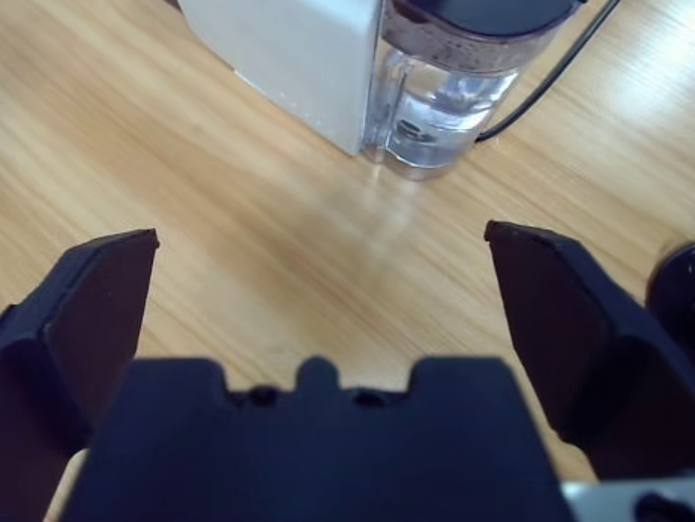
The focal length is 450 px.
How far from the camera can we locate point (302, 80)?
0.291 m

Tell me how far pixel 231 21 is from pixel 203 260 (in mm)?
167

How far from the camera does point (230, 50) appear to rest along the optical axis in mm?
332

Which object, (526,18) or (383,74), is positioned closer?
(526,18)

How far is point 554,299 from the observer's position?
3.72 inches

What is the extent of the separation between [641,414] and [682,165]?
360mm

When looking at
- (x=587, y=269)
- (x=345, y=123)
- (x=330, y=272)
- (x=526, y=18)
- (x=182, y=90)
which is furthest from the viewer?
(x=182, y=90)

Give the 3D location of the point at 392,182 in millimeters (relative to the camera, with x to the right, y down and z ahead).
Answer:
(34, -61, 347)

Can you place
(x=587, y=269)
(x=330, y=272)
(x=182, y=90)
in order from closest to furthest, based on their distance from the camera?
(x=587, y=269) < (x=330, y=272) < (x=182, y=90)

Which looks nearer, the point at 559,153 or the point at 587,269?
the point at 587,269

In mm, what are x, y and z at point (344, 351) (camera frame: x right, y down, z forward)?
(-2, 65, 319)

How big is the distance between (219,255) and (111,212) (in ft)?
0.309

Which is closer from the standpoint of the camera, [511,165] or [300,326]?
[300,326]

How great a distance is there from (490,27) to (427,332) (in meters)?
0.203

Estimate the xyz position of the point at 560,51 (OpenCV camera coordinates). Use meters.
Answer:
(0.172, -0.170, 0.371)

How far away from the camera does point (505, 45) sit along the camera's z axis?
0.186 m

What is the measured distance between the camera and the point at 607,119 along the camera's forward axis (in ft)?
1.182

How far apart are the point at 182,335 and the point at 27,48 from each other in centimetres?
28.8

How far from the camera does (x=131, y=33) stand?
0.366 meters

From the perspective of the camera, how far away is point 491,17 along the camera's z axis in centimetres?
18.4

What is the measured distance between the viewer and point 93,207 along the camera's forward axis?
1.102 ft

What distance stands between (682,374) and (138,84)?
1.309ft

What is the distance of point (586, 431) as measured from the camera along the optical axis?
0.288 feet
